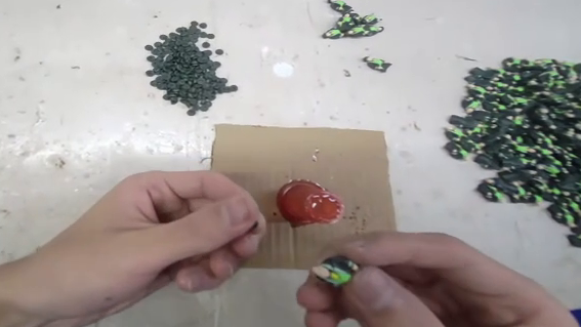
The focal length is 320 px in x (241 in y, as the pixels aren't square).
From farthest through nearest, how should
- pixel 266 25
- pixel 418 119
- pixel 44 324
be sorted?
pixel 418 119 > pixel 266 25 > pixel 44 324

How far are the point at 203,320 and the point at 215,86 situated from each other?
0.696 ft

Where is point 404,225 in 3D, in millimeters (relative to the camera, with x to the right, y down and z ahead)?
(78, 56, 302)

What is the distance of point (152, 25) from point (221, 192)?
0.643 ft

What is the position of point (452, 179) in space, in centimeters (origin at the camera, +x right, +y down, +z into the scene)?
(12.4, 1.2, 32.8)

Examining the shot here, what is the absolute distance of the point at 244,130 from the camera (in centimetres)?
25.7

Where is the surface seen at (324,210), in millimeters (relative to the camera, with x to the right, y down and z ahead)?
(19, 39, 243)

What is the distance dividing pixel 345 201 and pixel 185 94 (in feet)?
0.53

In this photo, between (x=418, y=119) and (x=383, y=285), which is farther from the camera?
(x=418, y=119)

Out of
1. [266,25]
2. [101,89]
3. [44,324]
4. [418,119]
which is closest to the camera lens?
[44,324]

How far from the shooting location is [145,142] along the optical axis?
0.23 m

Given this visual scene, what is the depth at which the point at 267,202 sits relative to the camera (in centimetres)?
26.2

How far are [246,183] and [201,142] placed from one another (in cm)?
5.2

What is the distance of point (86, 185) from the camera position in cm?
20.9

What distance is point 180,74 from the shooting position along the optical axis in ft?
0.76

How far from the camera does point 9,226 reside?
19.1cm

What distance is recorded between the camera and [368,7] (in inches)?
12.23

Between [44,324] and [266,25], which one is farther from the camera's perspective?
[266,25]

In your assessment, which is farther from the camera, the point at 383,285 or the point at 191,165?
the point at 191,165

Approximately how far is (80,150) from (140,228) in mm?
116

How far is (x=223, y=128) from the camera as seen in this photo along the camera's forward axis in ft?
0.82

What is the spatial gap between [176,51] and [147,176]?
0.466 ft

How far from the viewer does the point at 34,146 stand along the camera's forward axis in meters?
0.20
